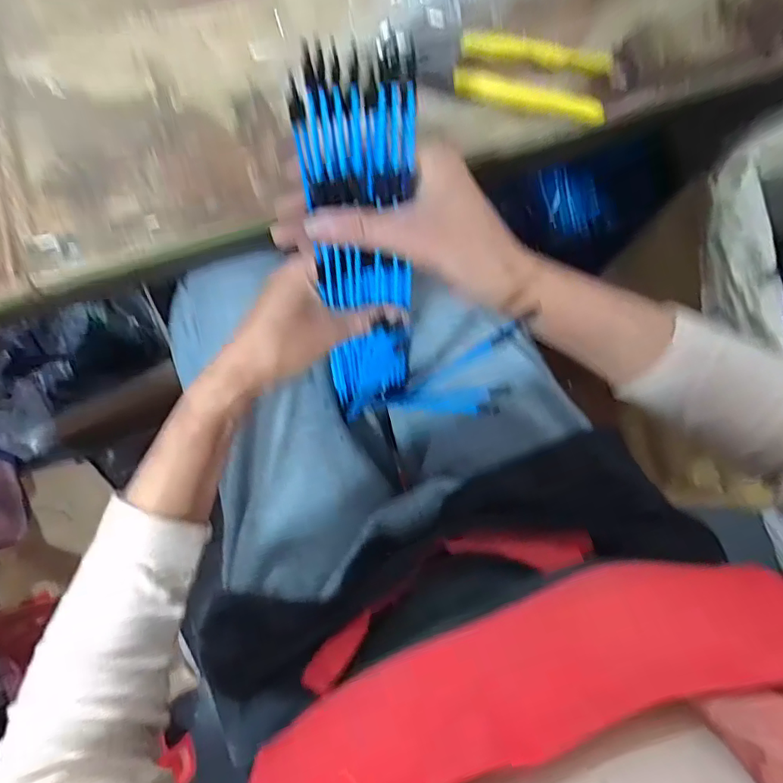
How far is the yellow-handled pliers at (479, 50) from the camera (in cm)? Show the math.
Edges: (411, 36), (609, 77)
Physical span parallel to the image plane ≈ 14.6 cm
Span in the image = √((609 − 411)² + (77 − 36)²) = 202 px
Focal length ≈ 530 px
Depth = focal length × physical span / span in the image = 530 × 14.6 / 202 = 38.3 cm
